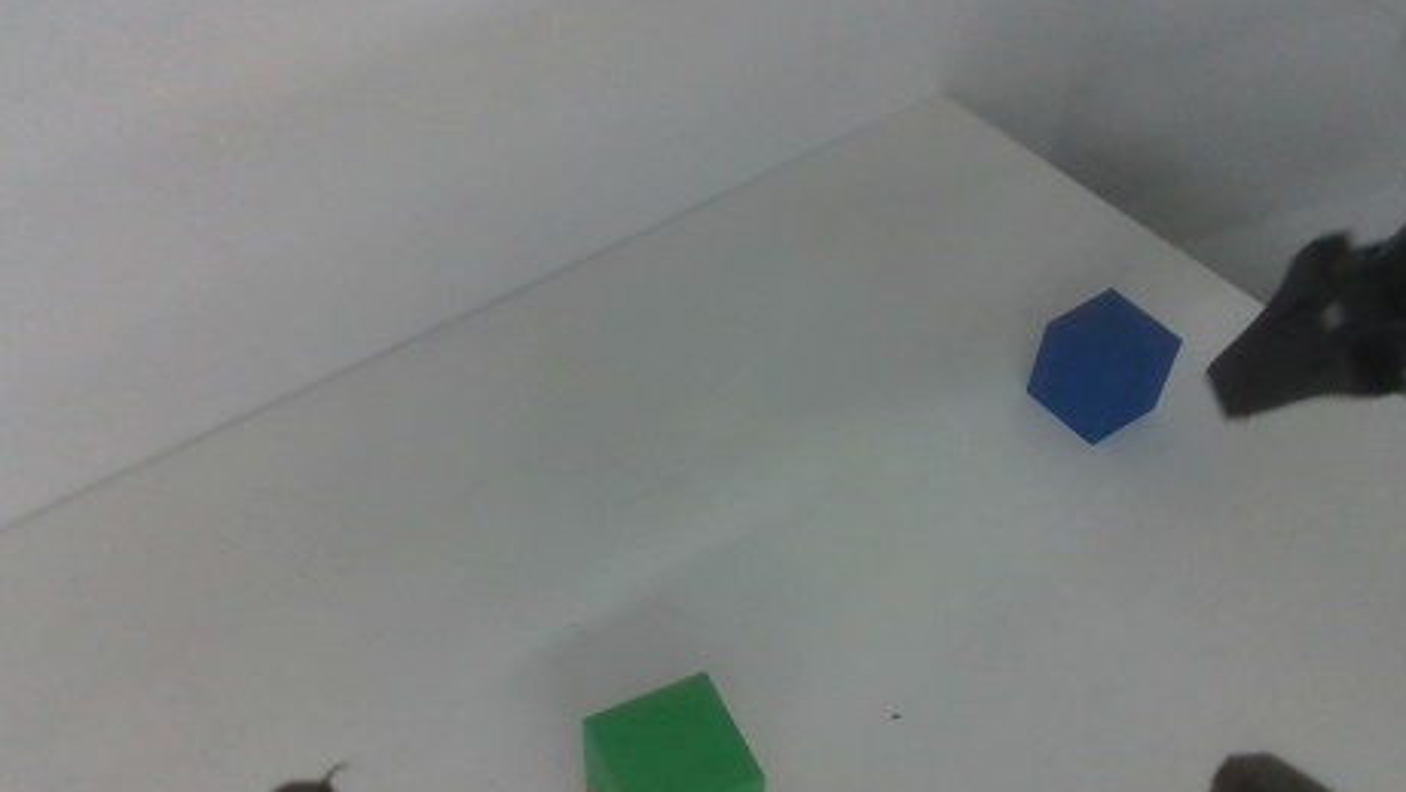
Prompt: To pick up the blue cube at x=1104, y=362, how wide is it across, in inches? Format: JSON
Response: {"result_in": 2.7}

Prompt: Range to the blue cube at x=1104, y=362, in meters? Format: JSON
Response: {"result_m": 0.694}

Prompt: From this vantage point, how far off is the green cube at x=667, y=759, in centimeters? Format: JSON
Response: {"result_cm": 48.8}

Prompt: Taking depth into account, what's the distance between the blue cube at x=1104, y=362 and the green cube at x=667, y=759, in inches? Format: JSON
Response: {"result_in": 13.2}

